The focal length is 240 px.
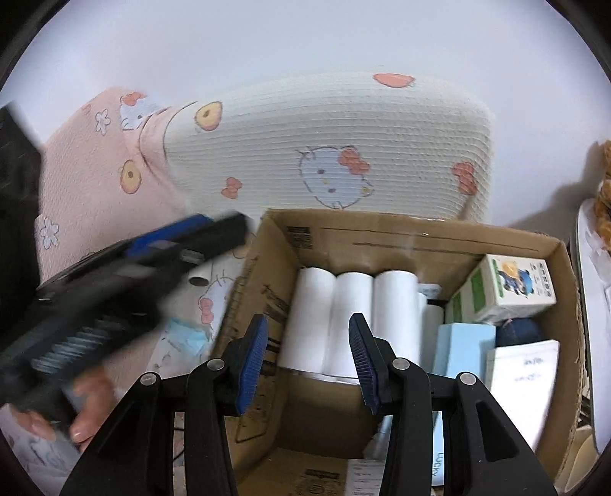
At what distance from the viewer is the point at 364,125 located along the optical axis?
247 mm

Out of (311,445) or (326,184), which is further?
(326,184)

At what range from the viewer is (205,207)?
0.450 metres

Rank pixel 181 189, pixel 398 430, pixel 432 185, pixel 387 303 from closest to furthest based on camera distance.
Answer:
pixel 398 430 → pixel 387 303 → pixel 432 185 → pixel 181 189

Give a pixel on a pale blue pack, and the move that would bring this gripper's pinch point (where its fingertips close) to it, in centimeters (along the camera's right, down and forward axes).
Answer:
(462, 347), offset (12.5, 3.6, 1.7)

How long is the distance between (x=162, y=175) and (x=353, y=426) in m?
0.562

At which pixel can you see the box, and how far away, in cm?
(420,237), 16.8 cm

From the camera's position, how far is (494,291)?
134 millimetres

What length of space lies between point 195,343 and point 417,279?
0.335 m

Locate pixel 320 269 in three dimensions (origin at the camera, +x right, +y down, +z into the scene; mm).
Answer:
(16, 12, 228)

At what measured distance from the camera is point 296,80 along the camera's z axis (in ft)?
0.860

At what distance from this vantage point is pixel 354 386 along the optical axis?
0.788ft

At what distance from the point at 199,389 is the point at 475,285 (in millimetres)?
211

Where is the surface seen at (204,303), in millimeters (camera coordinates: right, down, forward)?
(-174, 81, 380)

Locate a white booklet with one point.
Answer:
[523,378]

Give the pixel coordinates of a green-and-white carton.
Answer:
(512, 290)

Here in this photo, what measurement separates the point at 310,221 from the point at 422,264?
4.17 inches

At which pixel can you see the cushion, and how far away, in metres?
[328,153], 0.292 metres

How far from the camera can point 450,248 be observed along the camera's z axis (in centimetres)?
16.7

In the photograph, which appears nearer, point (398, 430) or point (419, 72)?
point (398, 430)

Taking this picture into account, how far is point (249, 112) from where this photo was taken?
269 millimetres

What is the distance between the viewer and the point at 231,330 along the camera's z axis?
14.9cm
